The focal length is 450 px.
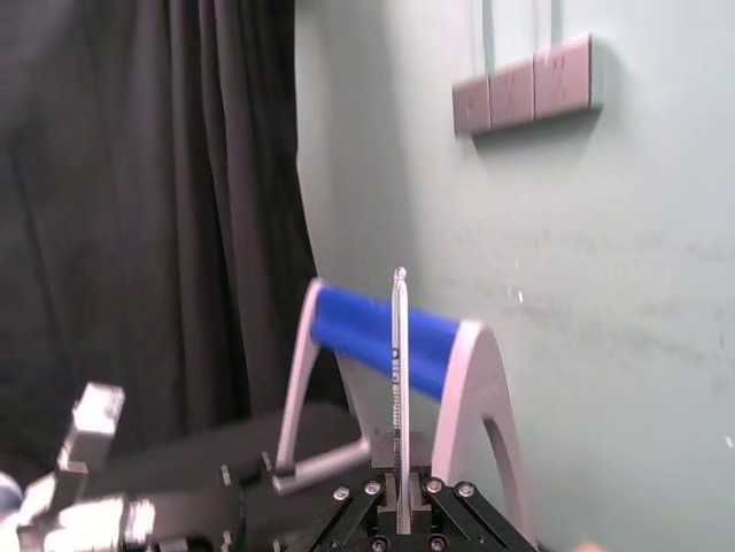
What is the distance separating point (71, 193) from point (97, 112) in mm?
205

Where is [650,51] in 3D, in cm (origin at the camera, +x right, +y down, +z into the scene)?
(34.8, -29.0, 56.0)

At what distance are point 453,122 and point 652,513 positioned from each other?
72.2 cm

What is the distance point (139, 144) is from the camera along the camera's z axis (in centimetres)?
108.4

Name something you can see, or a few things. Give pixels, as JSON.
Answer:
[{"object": "thermometer", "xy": [399, 368]}]

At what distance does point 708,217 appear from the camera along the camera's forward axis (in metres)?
0.54

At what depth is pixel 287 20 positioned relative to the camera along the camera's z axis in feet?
3.57

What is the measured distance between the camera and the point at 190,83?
1013 millimetres

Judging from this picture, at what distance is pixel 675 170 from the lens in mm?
557

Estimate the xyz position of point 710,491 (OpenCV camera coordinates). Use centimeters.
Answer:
(43.9, 27.0, 58.2)

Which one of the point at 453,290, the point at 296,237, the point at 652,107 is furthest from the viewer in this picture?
the point at 296,237

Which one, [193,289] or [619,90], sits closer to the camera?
[619,90]

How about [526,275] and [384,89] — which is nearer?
[526,275]

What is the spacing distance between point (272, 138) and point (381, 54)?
309 mm

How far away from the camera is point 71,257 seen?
3.609 feet

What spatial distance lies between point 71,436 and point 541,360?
686 millimetres

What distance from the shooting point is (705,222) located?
0.54m

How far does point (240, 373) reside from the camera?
1.13m
